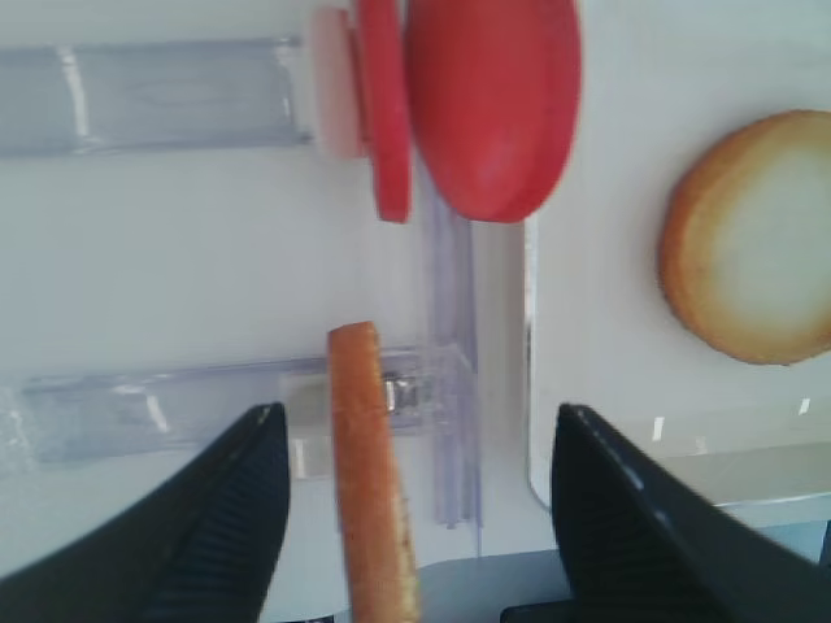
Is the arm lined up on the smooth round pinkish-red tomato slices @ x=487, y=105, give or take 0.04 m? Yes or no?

no

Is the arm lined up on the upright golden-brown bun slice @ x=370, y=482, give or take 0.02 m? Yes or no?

no

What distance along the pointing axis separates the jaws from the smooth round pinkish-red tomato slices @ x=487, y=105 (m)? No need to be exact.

0.06 m

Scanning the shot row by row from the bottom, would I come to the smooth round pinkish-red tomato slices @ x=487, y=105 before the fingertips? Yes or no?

no

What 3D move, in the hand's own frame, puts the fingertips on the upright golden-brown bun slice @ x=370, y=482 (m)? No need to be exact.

left: 0.01 m; down: 0.03 m; forward: 0.03 m

